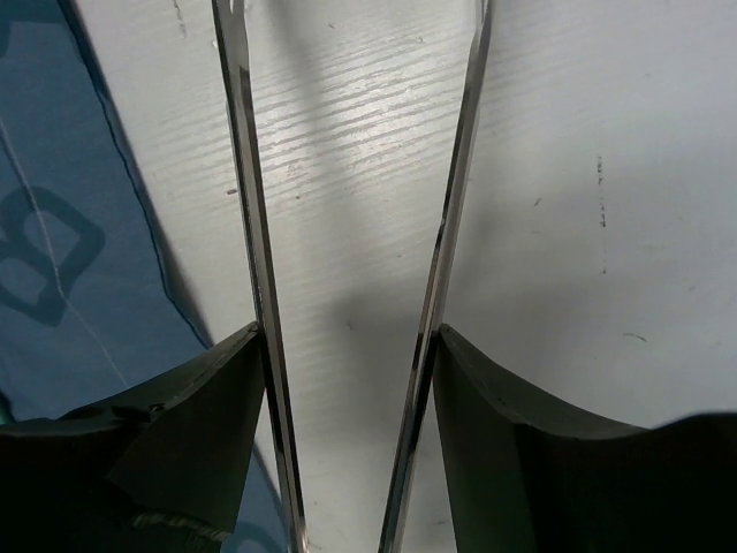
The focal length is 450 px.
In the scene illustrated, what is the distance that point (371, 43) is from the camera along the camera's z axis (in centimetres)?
16.3

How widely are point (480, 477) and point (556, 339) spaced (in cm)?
10.8

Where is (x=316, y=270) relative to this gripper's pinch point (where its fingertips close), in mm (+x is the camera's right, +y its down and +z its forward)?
(-15, -22, 37)

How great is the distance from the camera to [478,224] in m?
0.173

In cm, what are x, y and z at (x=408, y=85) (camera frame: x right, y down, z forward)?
(1.4, -7.3, 16.5)

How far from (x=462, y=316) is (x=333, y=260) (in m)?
0.057

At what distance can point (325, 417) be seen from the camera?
20.2 cm

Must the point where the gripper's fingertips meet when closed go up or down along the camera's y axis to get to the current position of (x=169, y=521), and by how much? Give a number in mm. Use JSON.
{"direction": "down", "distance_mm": 25}

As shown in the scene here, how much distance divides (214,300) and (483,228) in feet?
0.383

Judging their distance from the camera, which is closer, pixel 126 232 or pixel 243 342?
pixel 243 342

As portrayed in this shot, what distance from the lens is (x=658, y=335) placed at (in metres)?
0.173

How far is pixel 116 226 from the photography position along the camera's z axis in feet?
0.625

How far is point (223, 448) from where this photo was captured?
0.346 feet

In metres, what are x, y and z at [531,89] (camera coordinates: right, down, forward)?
(0.058, -0.069, 0.159)

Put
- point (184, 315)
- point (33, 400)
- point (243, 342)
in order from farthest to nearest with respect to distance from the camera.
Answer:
point (33, 400)
point (184, 315)
point (243, 342)

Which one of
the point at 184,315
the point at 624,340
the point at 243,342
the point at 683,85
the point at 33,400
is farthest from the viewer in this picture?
the point at 33,400

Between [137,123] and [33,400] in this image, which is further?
[33,400]

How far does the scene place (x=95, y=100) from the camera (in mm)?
181

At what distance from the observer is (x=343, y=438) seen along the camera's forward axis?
20.3 centimetres

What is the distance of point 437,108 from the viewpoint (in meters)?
0.165

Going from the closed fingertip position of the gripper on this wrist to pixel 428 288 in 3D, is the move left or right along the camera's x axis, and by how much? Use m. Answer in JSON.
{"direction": "right", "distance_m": 0.030}

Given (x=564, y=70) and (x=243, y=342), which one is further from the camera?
(x=564, y=70)

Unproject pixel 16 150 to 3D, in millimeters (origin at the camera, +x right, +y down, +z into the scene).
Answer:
(-149, -56, 188)

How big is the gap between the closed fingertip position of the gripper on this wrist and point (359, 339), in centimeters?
4.2

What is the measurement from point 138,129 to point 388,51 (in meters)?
0.106

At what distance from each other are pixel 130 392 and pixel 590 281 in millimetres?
157

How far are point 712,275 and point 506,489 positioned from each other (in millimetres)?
146
